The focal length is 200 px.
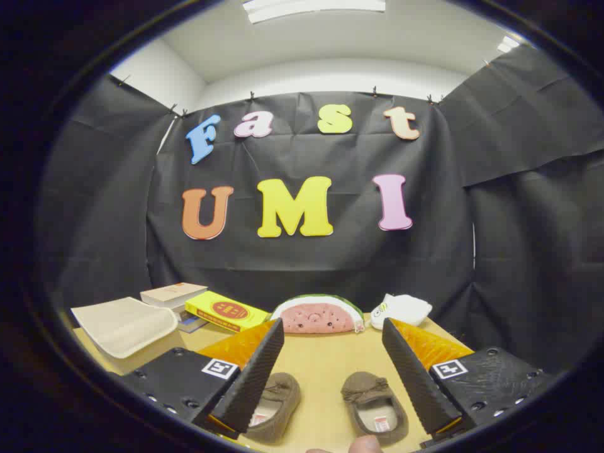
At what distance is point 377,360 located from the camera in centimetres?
36.2

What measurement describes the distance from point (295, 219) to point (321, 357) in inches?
26.17

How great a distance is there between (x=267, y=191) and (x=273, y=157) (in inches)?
8.30

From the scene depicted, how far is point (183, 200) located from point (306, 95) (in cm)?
102.8

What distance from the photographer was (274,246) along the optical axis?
0.93 metres

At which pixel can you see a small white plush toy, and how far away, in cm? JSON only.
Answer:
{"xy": [401, 309], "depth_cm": 49.2}

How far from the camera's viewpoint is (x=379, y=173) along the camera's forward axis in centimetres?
90.3

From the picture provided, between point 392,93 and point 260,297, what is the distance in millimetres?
1587

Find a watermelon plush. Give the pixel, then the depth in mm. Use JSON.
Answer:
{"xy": [319, 314], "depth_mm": 546}

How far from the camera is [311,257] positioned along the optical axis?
0.89m

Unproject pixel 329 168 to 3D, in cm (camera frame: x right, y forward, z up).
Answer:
(12.4, 94.2, 32.0)

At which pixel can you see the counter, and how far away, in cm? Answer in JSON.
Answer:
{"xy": [323, 365], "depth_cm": 37.3}

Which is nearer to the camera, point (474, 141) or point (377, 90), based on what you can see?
point (474, 141)

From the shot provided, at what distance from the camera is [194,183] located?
1045 millimetres

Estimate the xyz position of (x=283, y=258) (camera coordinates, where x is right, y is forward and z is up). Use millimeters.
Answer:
(-87, 910, -167)

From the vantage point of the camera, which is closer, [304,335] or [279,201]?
[304,335]

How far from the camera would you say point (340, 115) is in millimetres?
970

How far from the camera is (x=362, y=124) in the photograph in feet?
3.12

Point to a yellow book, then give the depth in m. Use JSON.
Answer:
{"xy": [225, 311], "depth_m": 0.604}

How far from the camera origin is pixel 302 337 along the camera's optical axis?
535 millimetres

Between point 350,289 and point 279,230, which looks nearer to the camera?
point 350,289
